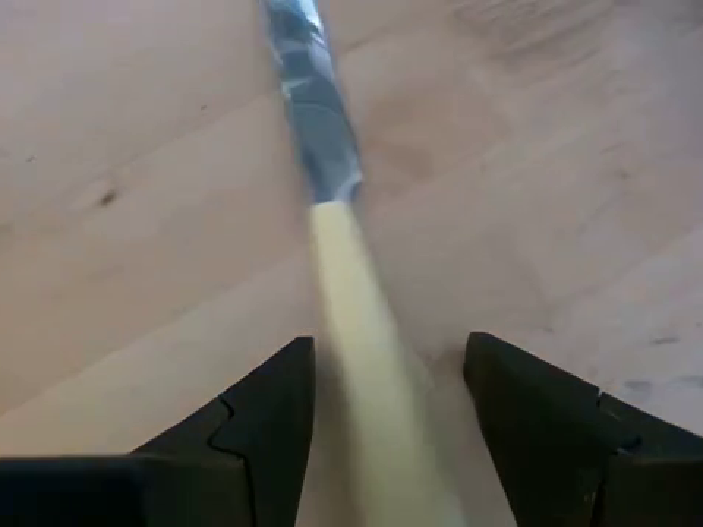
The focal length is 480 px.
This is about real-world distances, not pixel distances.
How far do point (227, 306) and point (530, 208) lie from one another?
0.079 metres

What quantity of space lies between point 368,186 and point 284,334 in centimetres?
4.3

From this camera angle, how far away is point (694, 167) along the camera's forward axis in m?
0.124

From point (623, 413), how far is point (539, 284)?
5.0 cm

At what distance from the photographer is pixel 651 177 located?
0.405ft

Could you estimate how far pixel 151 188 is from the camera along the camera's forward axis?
12.2cm

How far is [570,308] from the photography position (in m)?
0.112

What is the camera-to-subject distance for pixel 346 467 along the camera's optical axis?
0.332 ft

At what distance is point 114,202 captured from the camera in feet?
0.397

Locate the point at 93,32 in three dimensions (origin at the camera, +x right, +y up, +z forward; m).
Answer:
(-0.077, 0.068, 0.139)

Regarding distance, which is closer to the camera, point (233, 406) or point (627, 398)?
point (233, 406)

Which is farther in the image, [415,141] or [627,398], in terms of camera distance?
[415,141]

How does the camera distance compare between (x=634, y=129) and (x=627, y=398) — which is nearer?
(x=627, y=398)

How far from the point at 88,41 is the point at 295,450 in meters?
0.131

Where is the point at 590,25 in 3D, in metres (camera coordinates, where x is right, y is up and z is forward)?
(0.070, 0.070, 0.139)

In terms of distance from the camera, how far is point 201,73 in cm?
13.4

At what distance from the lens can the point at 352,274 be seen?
0.114m

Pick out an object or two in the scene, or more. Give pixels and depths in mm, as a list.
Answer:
- cream-handled knife (349, 299): 112 mm
- wooden table (47, 220): 120 mm
